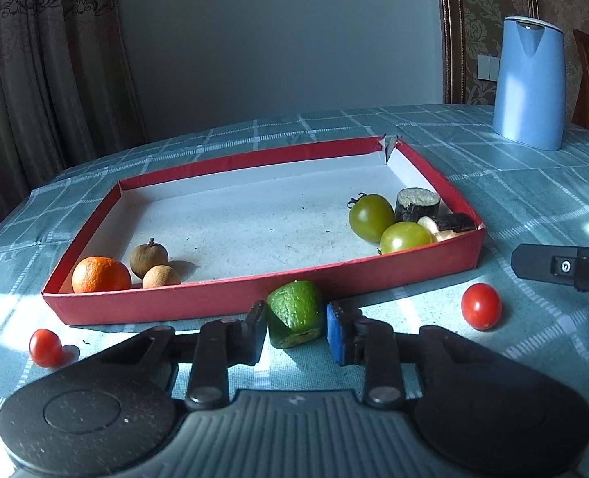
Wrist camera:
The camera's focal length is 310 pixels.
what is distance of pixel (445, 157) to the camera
13.5 in
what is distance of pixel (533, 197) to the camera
9.8 in
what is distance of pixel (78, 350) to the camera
6.3 in
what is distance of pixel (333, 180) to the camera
12.2 in
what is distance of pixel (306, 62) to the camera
38.0 in
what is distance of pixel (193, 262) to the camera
8.9 in
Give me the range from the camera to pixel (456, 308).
6.5 in
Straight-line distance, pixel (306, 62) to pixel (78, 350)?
42.9 in
